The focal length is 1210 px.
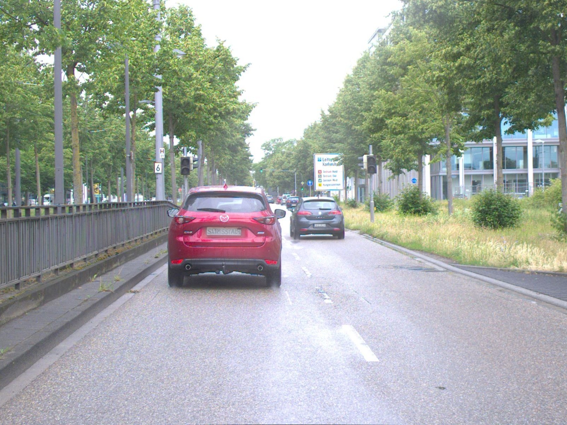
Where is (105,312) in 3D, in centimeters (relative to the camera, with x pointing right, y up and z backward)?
(-221, -124, -1507)

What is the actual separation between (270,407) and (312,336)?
432 cm

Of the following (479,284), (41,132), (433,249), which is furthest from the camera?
(41,132)

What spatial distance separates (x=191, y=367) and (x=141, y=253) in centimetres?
1460

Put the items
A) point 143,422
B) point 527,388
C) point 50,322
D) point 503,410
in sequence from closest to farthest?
point 143,422 → point 503,410 → point 527,388 → point 50,322

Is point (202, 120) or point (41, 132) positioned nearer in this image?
point (202, 120)

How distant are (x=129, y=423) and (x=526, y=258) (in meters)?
17.2

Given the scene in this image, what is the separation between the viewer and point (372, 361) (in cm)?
1102

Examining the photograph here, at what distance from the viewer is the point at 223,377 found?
1018 centimetres

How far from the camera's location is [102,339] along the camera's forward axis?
12.8 m

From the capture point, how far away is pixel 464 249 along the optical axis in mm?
28932

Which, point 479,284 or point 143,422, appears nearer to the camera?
point 143,422

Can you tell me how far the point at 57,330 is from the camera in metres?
12.2

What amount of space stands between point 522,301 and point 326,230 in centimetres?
2305

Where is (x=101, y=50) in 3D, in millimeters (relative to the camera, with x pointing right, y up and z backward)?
(-3271, 2885, -21797)

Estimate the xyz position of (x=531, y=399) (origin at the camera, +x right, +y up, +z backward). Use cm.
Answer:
(185, -139, -907)

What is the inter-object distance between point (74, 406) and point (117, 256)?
13.1 metres

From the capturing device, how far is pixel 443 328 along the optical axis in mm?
13874

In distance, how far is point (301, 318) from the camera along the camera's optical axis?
49.6 feet

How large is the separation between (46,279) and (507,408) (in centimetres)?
775

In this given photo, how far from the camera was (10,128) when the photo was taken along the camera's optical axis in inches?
2791

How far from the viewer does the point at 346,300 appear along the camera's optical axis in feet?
58.3

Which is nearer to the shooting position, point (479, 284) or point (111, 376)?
point (111, 376)
